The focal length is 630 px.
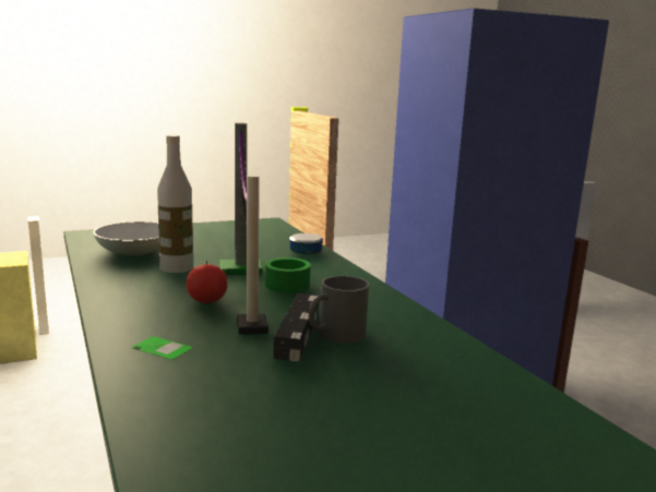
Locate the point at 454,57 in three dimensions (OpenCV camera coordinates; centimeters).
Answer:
(42.1, -62.9, 211.1)

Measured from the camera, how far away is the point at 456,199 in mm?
2169

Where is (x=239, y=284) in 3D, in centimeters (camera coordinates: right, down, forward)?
(-19.1, 8.2, 134.1)

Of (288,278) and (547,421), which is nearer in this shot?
(547,421)

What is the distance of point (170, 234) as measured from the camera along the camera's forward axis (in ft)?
4.505

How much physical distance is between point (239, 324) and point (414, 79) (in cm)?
153.6

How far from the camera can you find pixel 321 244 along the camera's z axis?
160.1 centimetres

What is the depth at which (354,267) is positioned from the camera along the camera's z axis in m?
1.488

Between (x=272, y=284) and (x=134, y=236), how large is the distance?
0.505 m

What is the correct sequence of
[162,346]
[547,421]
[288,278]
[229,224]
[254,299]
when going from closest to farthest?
[547,421], [162,346], [254,299], [288,278], [229,224]

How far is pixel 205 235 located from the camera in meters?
1.729

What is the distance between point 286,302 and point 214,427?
0.467 metres

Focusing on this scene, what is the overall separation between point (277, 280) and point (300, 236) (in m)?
0.339

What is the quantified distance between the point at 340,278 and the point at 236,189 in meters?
0.388

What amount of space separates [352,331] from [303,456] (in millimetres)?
345

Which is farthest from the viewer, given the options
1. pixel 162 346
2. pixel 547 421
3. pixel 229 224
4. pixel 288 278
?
pixel 229 224

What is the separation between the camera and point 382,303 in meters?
1.260

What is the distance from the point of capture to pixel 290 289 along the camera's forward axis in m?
1.298

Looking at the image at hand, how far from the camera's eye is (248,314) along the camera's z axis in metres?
1.099

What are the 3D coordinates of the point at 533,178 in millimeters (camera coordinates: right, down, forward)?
(742, -244, 2289)

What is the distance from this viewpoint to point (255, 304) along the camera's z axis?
1.095 meters

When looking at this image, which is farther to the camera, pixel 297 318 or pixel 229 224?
pixel 229 224
